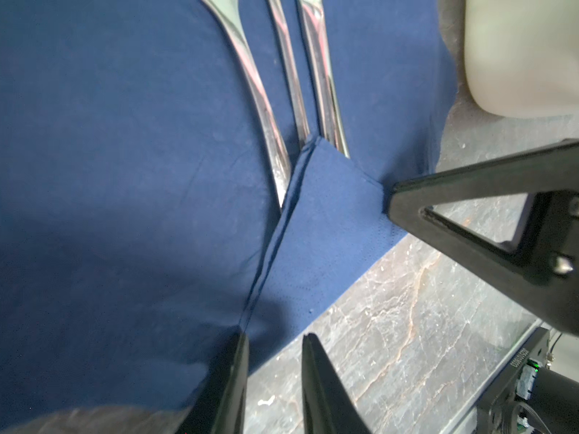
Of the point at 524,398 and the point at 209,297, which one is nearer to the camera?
the point at 209,297

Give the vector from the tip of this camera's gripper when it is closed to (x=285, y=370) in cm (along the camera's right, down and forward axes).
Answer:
(0.6, 1.8, 1.8)

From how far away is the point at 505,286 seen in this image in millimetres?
110

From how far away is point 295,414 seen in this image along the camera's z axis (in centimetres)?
12.0

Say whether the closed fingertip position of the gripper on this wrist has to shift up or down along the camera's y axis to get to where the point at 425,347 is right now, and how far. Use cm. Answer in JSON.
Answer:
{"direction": "down", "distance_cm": 4.1}

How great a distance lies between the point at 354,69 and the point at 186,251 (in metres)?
0.100

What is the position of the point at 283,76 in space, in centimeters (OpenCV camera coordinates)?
(-0.3, -5.0, 9.0)

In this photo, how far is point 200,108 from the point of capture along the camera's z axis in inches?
2.89

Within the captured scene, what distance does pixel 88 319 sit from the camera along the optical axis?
0.211ft

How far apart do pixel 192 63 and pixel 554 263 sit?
0.147 metres

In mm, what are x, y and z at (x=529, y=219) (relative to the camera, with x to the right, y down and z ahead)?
(108, 1, 118)

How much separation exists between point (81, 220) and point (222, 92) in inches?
2.11

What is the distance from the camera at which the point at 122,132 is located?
63mm

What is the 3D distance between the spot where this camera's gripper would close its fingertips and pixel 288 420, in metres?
0.048

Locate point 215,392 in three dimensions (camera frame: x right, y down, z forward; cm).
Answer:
(-2.0, 4.4, 6.4)

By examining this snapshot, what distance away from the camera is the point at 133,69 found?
63 mm

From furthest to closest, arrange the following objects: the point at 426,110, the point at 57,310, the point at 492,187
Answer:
1. the point at 426,110
2. the point at 492,187
3. the point at 57,310

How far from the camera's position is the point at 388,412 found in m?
0.167

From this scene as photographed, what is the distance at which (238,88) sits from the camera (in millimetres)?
80

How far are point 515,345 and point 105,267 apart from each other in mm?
418

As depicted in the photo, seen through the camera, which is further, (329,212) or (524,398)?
(524,398)

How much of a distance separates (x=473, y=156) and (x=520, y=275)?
0.418ft

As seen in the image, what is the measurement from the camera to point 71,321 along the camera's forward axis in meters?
0.062

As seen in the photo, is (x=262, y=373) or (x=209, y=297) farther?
(x=262, y=373)

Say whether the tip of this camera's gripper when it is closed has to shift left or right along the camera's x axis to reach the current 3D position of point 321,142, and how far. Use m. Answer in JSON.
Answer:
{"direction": "right", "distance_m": 0.021}

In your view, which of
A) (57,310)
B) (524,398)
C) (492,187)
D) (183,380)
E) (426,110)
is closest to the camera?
(57,310)

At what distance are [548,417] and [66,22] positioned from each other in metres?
0.457
